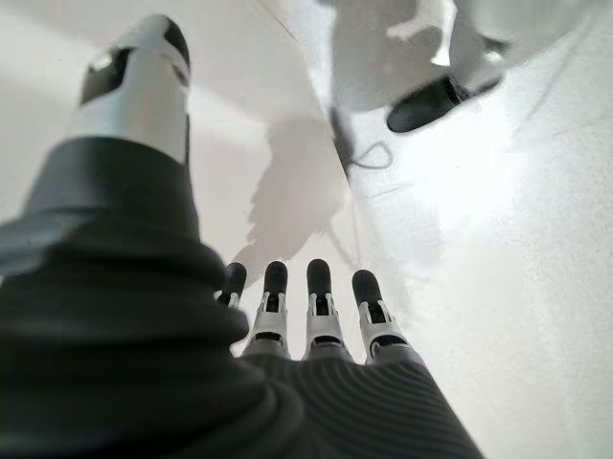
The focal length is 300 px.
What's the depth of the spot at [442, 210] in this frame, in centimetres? It's 55.8 cm away.
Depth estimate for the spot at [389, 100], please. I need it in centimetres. It's 54.9 cm away.
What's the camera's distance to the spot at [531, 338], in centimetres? The depth is 54.9 cm.
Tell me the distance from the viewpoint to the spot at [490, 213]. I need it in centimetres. Looks like 53.8 cm.
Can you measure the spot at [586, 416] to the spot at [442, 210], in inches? roughly 17.3 in
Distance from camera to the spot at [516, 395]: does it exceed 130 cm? no
